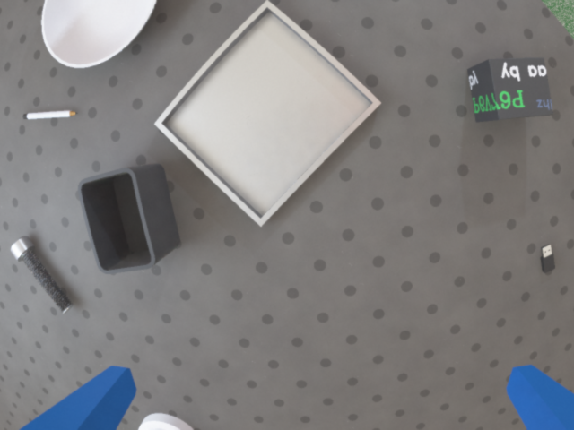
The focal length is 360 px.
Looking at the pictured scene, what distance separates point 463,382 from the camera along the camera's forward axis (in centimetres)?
38.1

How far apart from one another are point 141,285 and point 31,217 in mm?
180

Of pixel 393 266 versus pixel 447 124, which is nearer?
pixel 447 124

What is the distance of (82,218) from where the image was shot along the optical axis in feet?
1.25

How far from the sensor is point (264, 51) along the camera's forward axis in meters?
0.33

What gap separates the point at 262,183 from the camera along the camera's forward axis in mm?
351

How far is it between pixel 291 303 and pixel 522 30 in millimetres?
390

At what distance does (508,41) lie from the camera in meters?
0.30

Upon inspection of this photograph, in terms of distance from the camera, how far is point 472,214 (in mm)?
340

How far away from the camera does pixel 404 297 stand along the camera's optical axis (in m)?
0.36

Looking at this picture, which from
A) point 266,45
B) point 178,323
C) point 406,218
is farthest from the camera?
point 178,323

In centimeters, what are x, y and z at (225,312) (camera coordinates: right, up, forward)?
(-6.9, -10.7, 38.7)

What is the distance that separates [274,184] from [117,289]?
230 mm

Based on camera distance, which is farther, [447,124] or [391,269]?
[391,269]

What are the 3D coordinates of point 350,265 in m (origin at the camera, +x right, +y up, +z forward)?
(0.064, -0.052, 0.363)

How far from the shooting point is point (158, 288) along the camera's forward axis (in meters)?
0.39

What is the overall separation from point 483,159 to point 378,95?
0.418 feet
